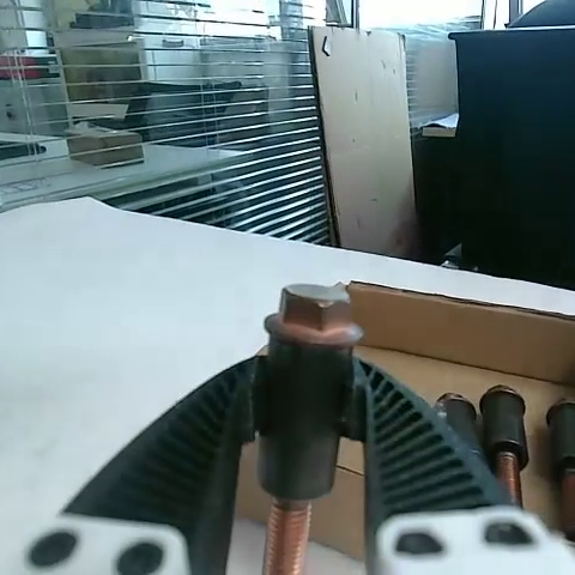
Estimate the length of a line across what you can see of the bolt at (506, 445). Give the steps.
Actual size ≈ 1.7 cm
Endpoints: (484, 447), (526, 444)
Size in the image = √((526 − 484)² + (447 − 444)²) = 42 px
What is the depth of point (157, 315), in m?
0.418
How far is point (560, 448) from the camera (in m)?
0.227
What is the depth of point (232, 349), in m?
0.366
